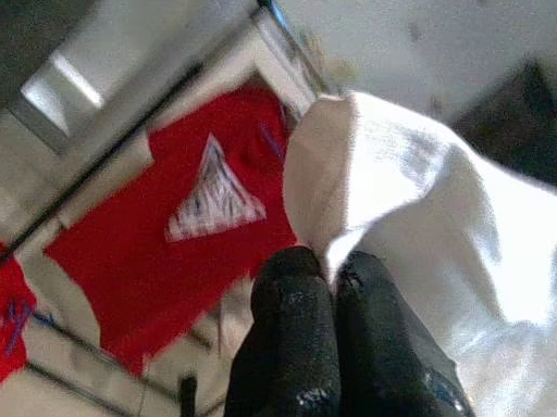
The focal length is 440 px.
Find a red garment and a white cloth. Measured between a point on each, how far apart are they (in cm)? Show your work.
Red garment: pixel (157, 254), depth ≈ 86.9 cm
White cloth: pixel (548, 384), depth ≈ 11.0 cm
Offset in the image plane ≈ 32.6 cm
Depth offset = 86.9 - 11.0 = 75.9 cm
Distance = sqrt(offset in the image plane^2 + depth offset^2) = sqrt(32.6^2 + 75.9^2) = 82.6 cm
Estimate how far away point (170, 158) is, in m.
0.88
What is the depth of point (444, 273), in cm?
9.8
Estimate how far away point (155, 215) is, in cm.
87.5
